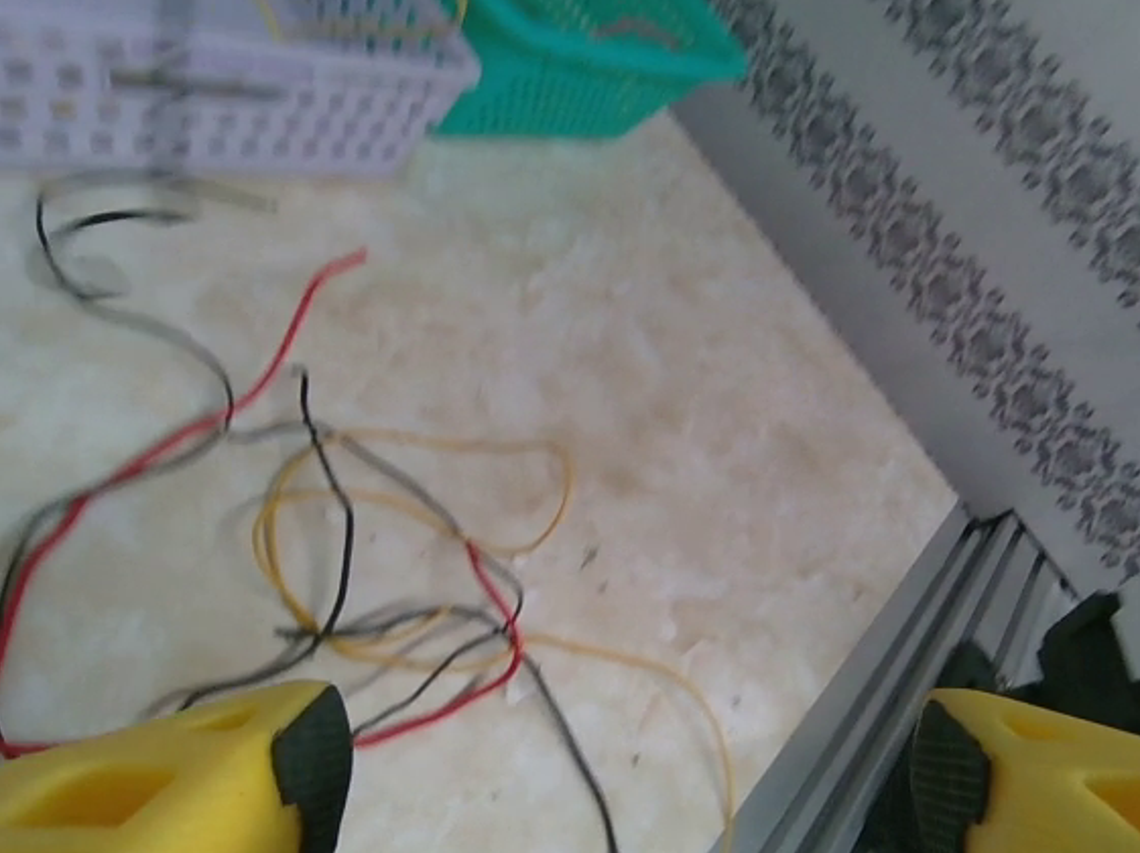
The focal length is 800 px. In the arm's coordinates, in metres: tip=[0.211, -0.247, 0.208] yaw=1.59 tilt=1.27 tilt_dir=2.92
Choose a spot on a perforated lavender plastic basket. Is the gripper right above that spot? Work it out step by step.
Perforated lavender plastic basket: pixel (135, 55)
Where the gripper would land: below the picture
Offset right in the picture: about -0.121 m
Offset up in the picture: about 0.234 m
Picture right, in the arm's axes = (cos(yaw), sin(yaw)) = (cos(1.59), sin(1.59)) = (-0.019, 1.000)
Picture up, in the arm's axes = (-sin(yaw), cos(yaw)) = (-1.000, -0.019)
Move = offset right * picture right + offset up * picture up = -0.121 * (-0.019, 1.000) + 0.234 * (-1.000, -0.019) = (-0.232, -0.125) m
New position = tip + move = (0.211, -0.247) + (-0.232, -0.125) = (-0.021, -0.372) m
Distance to move = sqrt((-0.232)^2 + (-0.125)^2) = 0.264 m
Lined up (within 0.02 m)? 0.264 >= 0.02, so no
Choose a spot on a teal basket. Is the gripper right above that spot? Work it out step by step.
Teal basket: pixel (545, 39)
Where the gripper would land: below the picture
Offset right in the picture: about 0.008 m
Offset up in the picture: about 0.369 m
Picture right, in the arm's axes = (cos(yaw), sin(yaw)) = (cos(1.59), sin(1.59)) = (-0.019, 1.000)
Picture up, in the arm's axes = (-sin(yaw), cos(yaw)) = (-1.000, -0.019)
Move = offset right * picture right + offset up * picture up = 0.008 * (-0.019, 1.000) + 0.369 * (-1.000, -0.019) = (-0.369, 0.001) m
New position = tip + move = (0.211, -0.247) + (-0.369, 0.001) = (-0.158, -0.246) m
Distance to move = sqrt((-0.369)^2 + 0.001^2) = 0.369 m
Lined up (within 0.02 m)? 0.369 >= 0.02, so no
